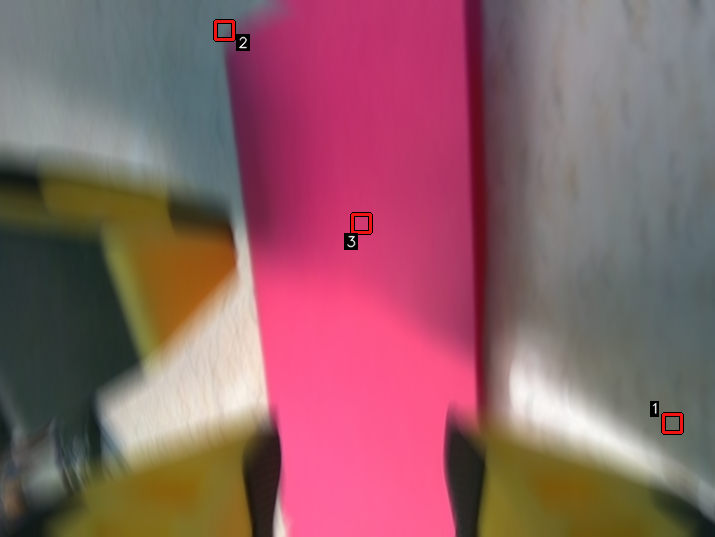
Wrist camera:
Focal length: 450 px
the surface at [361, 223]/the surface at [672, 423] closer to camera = surface at [672, 423]
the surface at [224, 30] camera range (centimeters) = 17.3
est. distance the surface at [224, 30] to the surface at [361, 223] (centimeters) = 10.5
